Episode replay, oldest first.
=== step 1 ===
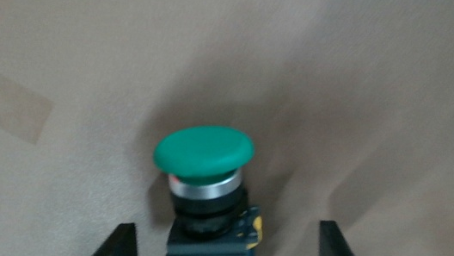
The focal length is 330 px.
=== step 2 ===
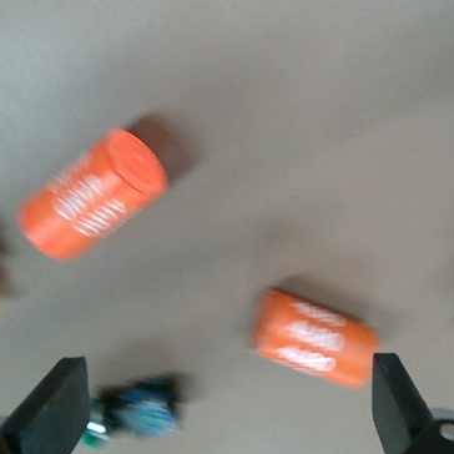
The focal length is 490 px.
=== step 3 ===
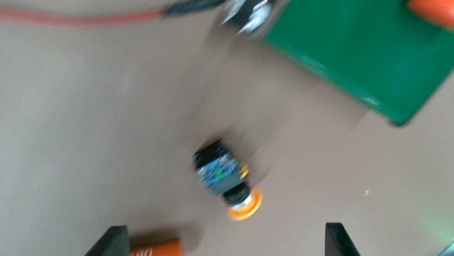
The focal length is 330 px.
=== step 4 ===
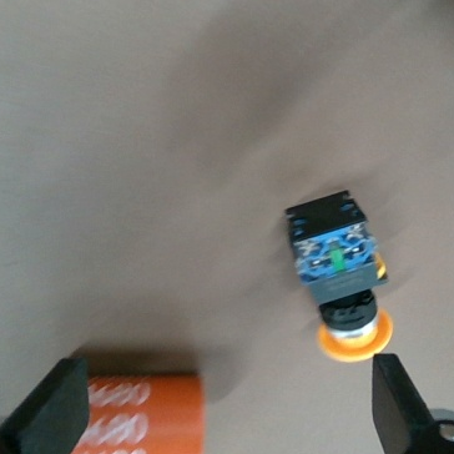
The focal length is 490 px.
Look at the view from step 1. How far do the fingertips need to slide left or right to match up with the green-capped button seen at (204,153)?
Left 0.006 m

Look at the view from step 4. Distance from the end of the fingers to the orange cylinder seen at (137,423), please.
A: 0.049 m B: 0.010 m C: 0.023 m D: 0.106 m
D

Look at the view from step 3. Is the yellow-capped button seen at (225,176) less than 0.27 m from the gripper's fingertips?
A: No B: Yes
B

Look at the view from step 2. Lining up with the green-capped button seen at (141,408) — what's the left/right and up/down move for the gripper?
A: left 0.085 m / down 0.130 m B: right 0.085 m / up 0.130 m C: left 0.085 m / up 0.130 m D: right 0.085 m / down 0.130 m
A

